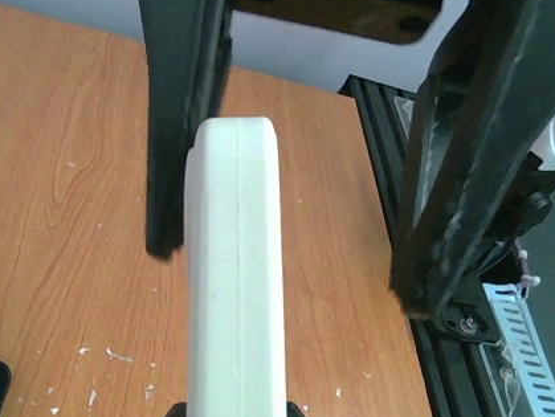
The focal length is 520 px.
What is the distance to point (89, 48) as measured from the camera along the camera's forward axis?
1.926 feet

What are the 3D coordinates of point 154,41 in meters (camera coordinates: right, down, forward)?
(-0.021, -0.028, 0.088)

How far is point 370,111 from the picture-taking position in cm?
69.4

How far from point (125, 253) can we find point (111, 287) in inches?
1.40

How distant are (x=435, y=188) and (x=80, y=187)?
1.296 ft

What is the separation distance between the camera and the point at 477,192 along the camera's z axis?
92 millimetres

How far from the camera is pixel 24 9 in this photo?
2.078ft

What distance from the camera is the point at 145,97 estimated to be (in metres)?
0.559

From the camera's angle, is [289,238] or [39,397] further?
[289,238]

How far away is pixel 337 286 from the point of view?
463 millimetres

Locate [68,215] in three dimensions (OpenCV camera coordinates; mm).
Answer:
(-172, 5, 413)

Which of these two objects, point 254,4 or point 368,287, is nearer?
point 254,4

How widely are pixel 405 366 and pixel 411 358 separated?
11mm

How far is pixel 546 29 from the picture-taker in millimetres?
87

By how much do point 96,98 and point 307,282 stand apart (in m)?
0.288

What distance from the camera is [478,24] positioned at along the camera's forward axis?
0.364 feet

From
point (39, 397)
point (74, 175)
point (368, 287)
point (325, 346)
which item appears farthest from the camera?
point (368, 287)

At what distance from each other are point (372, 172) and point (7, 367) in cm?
43.1

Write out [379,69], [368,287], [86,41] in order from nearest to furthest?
[368,287]
[86,41]
[379,69]

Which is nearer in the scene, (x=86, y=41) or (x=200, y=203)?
(x=200, y=203)

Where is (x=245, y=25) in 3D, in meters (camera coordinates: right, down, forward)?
(-0.042, -0.233, 0.679)

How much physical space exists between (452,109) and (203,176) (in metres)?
0.078

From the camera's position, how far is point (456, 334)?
0.456 meters
